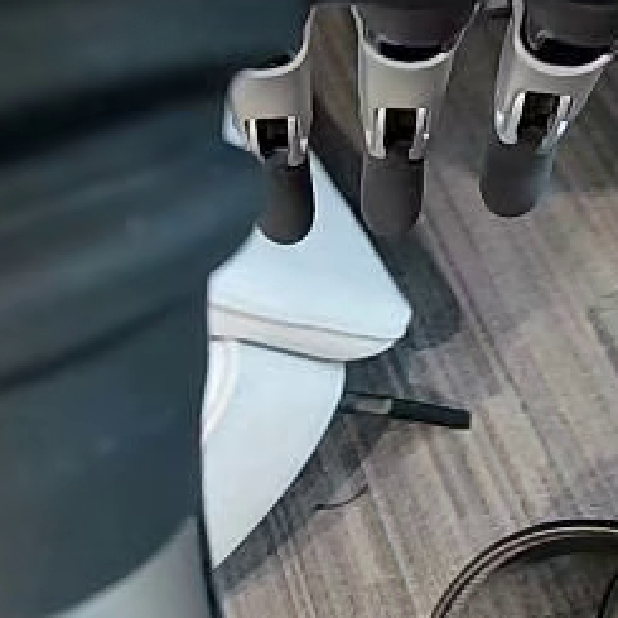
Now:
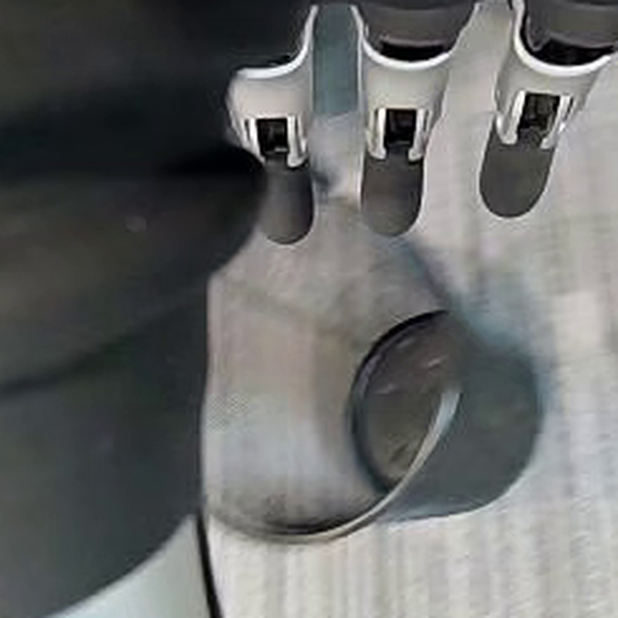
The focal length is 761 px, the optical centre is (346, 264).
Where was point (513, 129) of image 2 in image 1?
on the gripper
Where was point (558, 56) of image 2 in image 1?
on the gripper
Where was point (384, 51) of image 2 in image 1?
on the gripper
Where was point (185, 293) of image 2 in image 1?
on the gripper
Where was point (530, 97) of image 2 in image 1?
on the gripper
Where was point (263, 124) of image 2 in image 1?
on the gripper
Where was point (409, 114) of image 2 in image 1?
on the gripper
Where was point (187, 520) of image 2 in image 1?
on the gripper
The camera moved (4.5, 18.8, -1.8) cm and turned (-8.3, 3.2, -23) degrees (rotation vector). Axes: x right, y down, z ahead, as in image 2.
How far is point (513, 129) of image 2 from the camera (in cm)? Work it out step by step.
Match in image 1: it moves with the camera, so can't triangulate
Depth: about 15.2 cm
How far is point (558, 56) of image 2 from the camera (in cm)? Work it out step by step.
Match in image 1: it moves with the camera, so can't triangulate
Depth: about 12.8 cm
